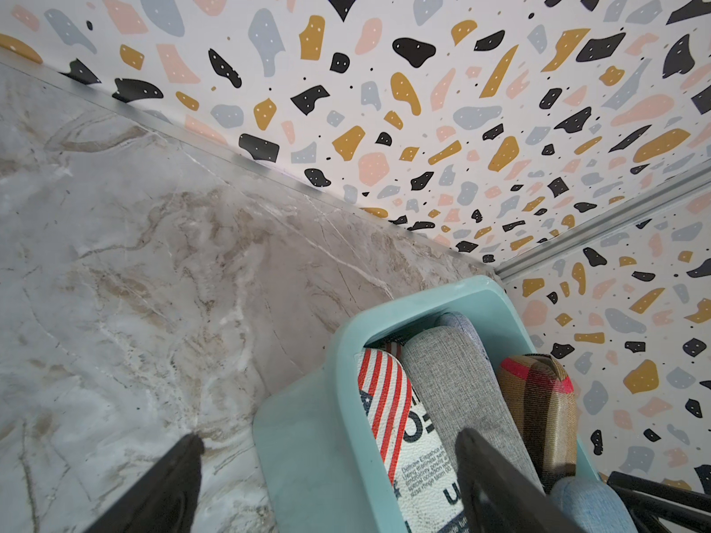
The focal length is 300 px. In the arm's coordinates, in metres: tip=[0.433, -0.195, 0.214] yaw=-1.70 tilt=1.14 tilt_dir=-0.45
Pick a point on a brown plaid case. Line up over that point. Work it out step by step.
Brown plaid case: at (535, 383)
Going straight down, the gripper lands at: (183, 467)
Offset right in the image: about 0.222 m
Offset up in the image: about 0.053 m
Image right, in the arm's axes = (cos(yaw), sin(yaw)) = (cos(-1.70), sin(-1.70)) = (-0.129, -0.992)
Image up, in the arm's axes = (-sin(yaw), cos(yaw)) = (0.992, -0.129)
Move = offset right * image right + offset up * image up = 0.222 * (-0.129, -0.992) + 0.053 * (0.992, -0.129) = (0.024, -0.227) m
Goal = tip + move = (0.433, -0.195) + (0.024, -0.227) = (0.457, -0.422) m
Distance to move = sqrt(0.024^2 + (-0.227)^2) = 0.228 m
Already lined up (within 0.02 m)? 0.228 >= 0.02, so no
